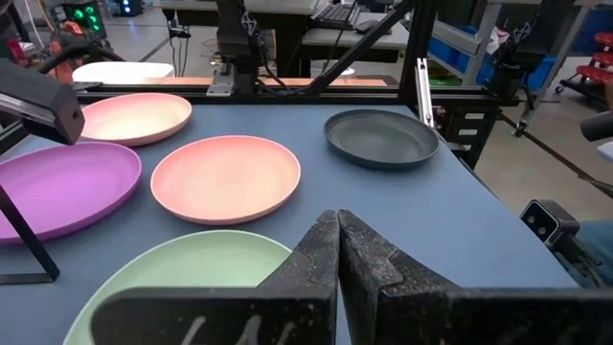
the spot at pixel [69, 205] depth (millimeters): 377
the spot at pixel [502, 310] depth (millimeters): 34
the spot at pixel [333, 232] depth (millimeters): 86
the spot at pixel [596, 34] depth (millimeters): 3090
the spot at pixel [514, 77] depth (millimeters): 699
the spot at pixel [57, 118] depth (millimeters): 166
